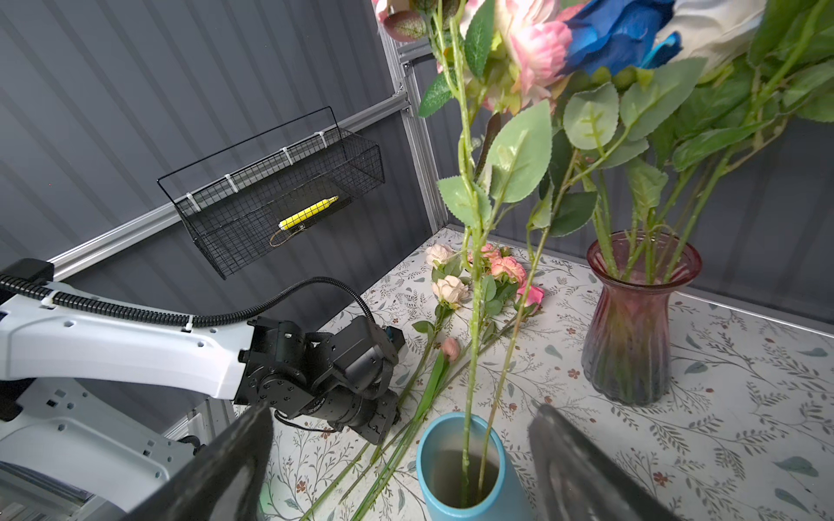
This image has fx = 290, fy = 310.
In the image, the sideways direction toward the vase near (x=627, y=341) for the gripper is right.
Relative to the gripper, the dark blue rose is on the right.
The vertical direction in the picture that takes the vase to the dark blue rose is up.
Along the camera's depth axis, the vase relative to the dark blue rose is farther.
